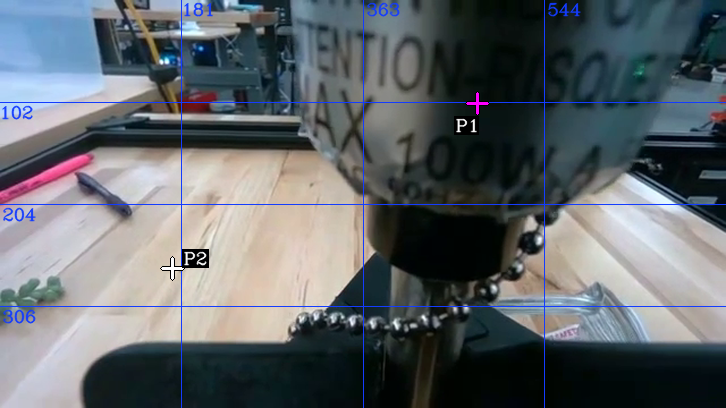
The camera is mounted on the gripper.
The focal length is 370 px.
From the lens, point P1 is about 46 mm away.
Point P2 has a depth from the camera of 250 mm.
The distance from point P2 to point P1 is 257 mm.
